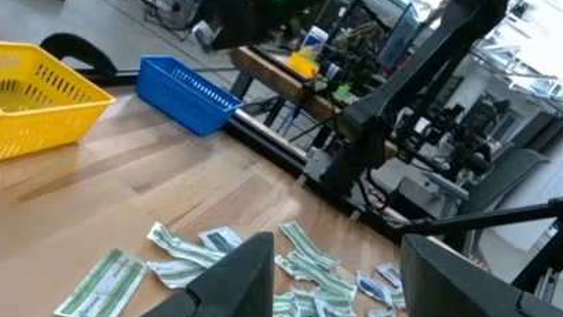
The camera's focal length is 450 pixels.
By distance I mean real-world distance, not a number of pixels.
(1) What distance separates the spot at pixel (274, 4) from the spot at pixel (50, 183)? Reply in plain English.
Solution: Looks like 34.9 cm.
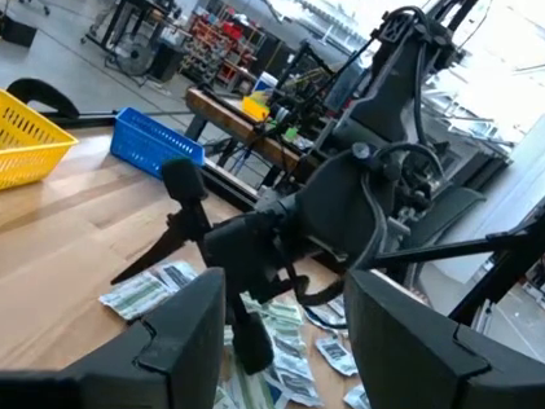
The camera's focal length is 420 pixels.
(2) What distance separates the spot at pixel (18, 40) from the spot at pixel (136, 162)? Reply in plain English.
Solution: Looks like 378.6 cm.
